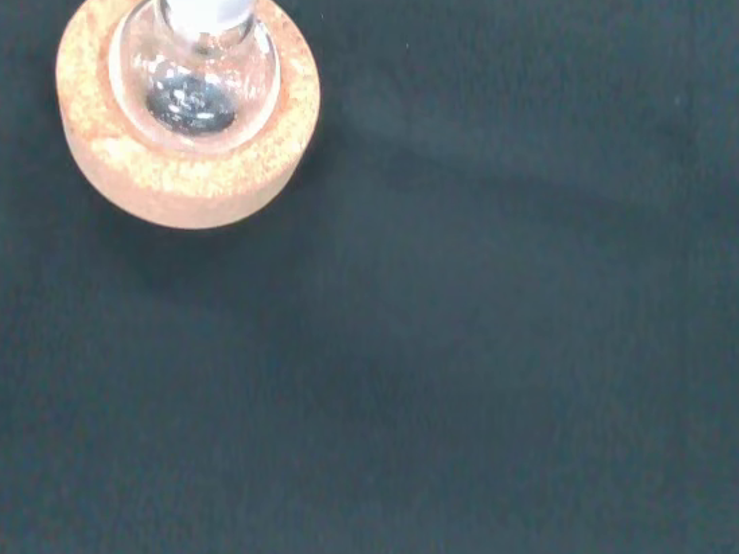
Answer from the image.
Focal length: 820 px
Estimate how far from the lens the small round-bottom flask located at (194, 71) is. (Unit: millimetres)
233 millimetres
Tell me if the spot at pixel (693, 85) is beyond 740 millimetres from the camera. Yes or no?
no
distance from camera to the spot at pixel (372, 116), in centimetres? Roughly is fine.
30 centimetres
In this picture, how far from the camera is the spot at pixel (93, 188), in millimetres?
263 millimetres
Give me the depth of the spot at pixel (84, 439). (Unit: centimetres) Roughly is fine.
25 centimetres
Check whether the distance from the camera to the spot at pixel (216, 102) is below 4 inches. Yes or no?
no
